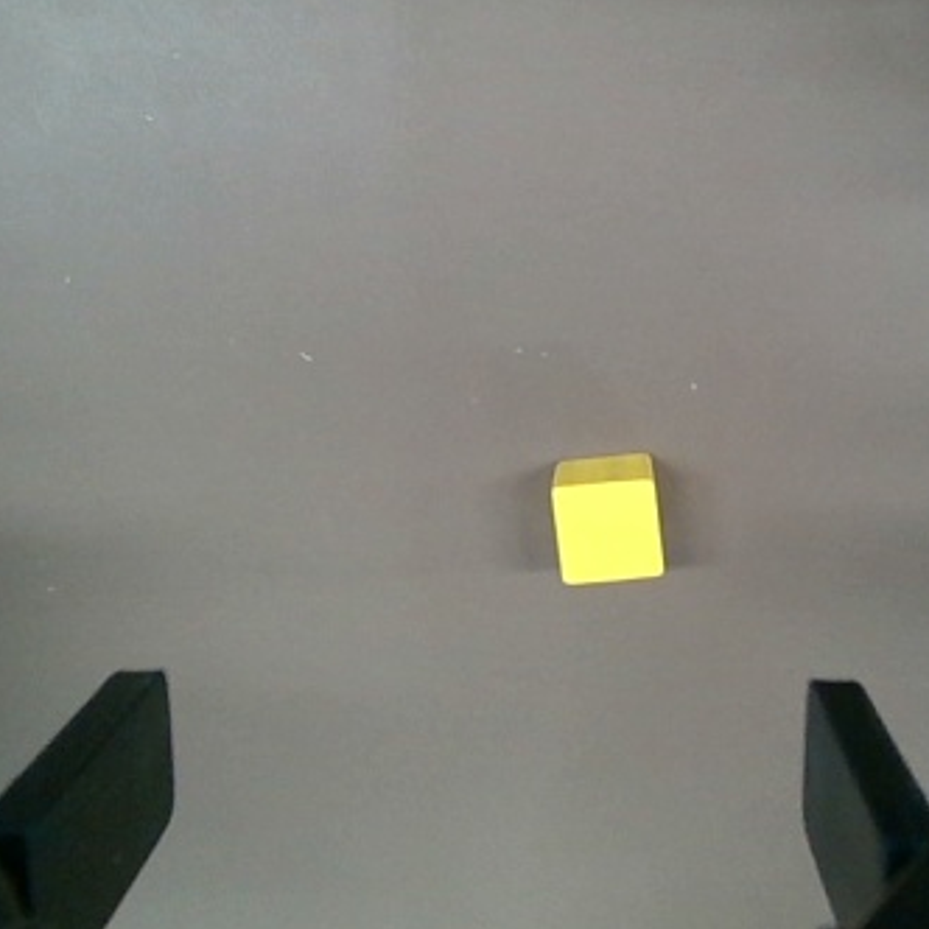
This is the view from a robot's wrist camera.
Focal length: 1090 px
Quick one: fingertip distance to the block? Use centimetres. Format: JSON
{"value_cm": 35.4}
